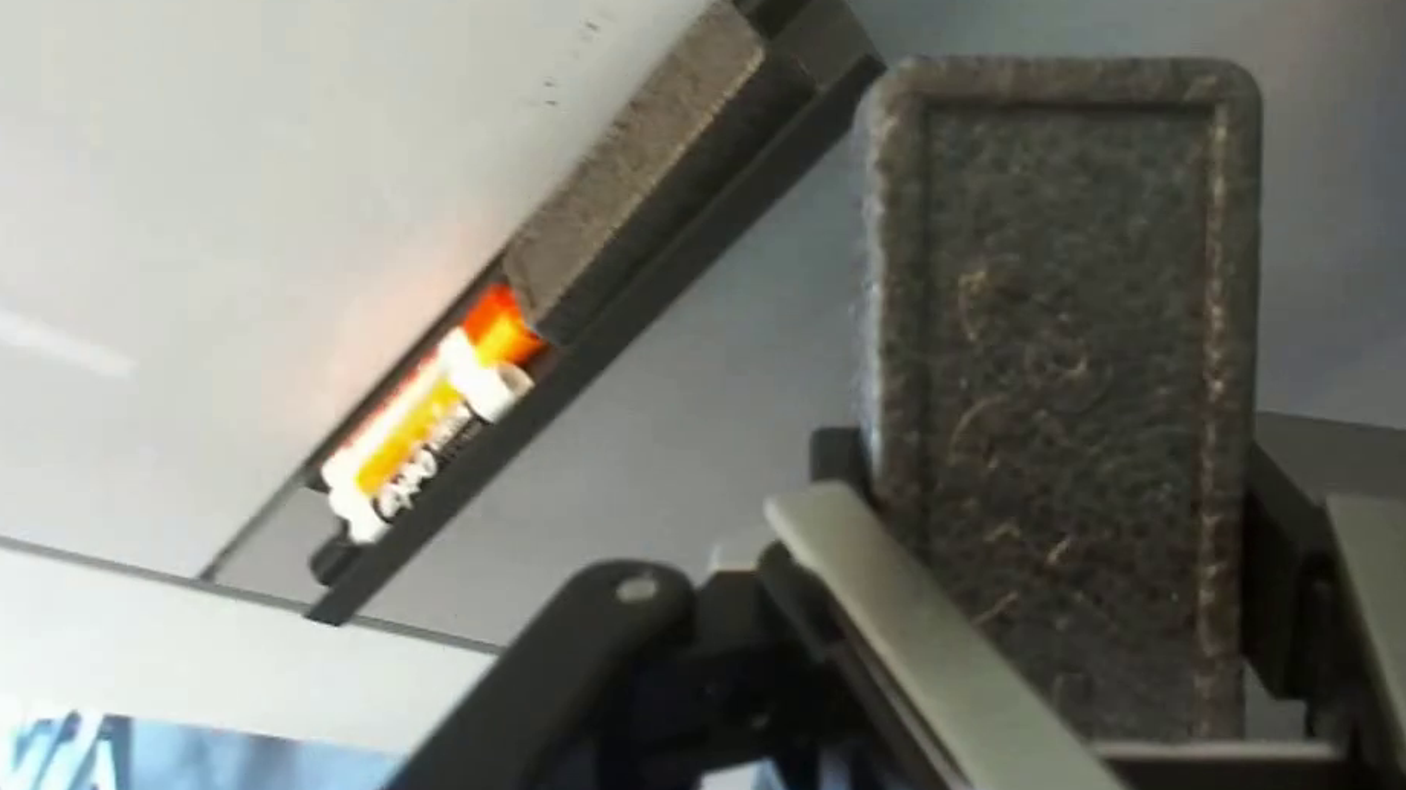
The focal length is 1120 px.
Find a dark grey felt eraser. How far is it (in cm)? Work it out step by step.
Pixel: (1058, 167)
Opposite edges: (862, 397), (1251, 400)
Size in the image = √((1251 − 862)² + (400 − 397)²) = 389 px
Real size ≈ 4.9 cm
Distance = focal length × real size / size in the image = 1120 × 4.9 / 389 = 14.1 cm
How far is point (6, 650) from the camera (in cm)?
61.1
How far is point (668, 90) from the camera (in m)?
0.419
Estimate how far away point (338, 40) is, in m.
0.417
